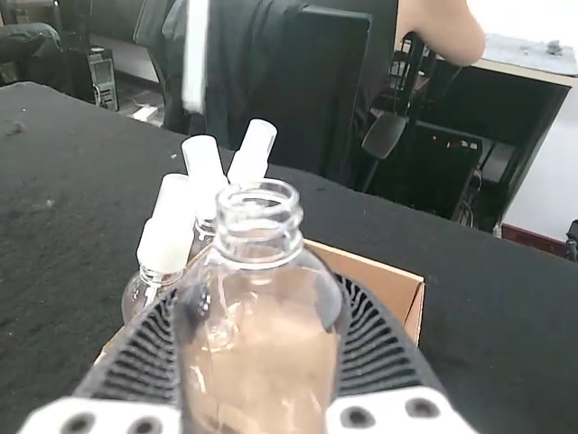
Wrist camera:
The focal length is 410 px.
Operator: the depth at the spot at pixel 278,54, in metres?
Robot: I'd say 0.689 metres.
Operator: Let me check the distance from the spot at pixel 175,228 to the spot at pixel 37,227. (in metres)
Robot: 0.295 metres
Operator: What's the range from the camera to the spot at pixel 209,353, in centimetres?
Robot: The spot at pixel 209,353 sits about 10.6 centimetres away.
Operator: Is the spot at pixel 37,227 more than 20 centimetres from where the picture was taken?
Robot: Yes.
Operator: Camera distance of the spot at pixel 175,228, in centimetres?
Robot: I'd say 19.3 centimetres.
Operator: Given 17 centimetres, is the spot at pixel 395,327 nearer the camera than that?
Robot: Yes.
